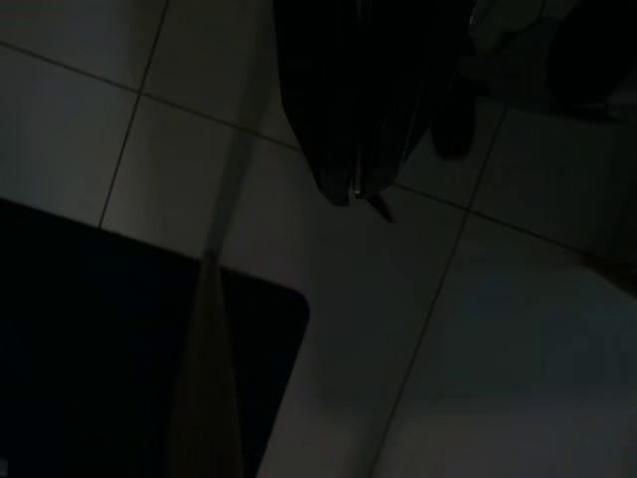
Which of pixel (466,153) and pixel (217,320) is at the front, depth-wise? Tell me briefly. Pixel (217,320), I think.
Measure how far pixel (216,114) and pixel (466,153) are from each other. No need to be exact. Tell me briefly. approx 42 cm
From the camera, how far is pixel (473,189)? No need to be exact. Tell me briefly. About 68 cm.
How far do you reckon pixel (67,211) is from pixel (439,202)? No need to be exact. Tell me briefly. About 63 cm, straight-line.
What distance is pixel (291,280) from the camera at? No need to be exact. Tell me briefly. Maybe 69 cm.
What distance separates pixel (439,202) from the camera? No need to be exact. Tell me briefly. 68 cm.
